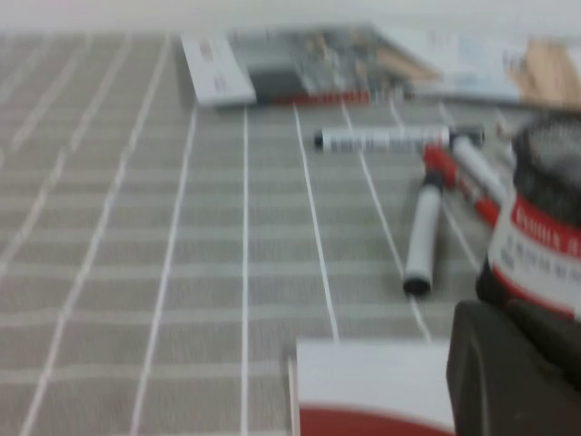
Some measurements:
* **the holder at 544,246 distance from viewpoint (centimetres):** 26.6
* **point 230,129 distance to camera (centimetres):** 49.6
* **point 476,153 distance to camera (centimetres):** 43.9
